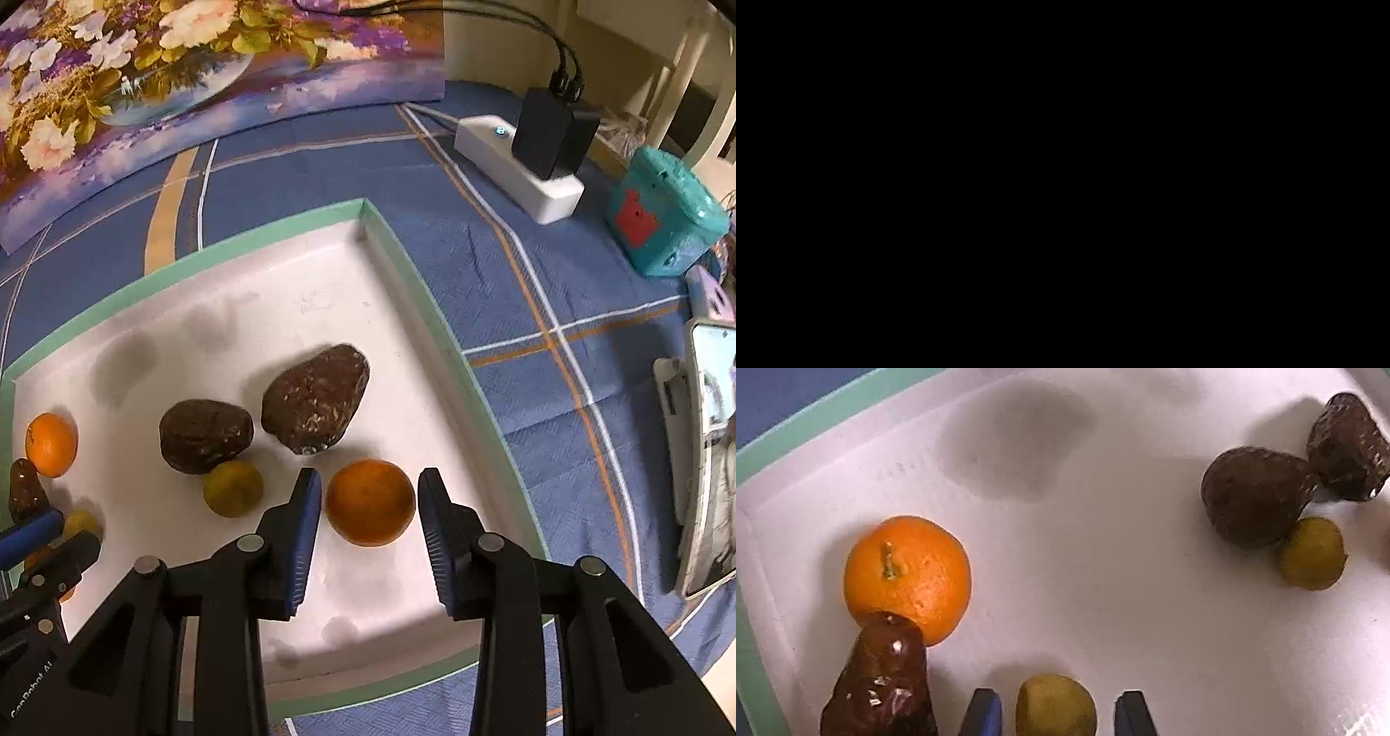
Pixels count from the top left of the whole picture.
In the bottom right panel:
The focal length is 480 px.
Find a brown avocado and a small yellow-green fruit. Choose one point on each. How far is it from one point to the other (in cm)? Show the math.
Brown avocado: pixel (878, 715), depth ≈ 10.9 cm
Small yellow-green fruit: pixel (1057, 719), depth ≈ 12.3 cm
Offset across the image ≈ 4.4 cm
Depth offset = 12.3 − 10.9 = 1.4 cm
Distance = √(offset across the image² + depth offset²) = √(4.4² + 1.4²) = 4.6 cm
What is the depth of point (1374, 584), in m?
0.158
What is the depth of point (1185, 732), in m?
0.142
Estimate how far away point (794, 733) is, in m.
0.127
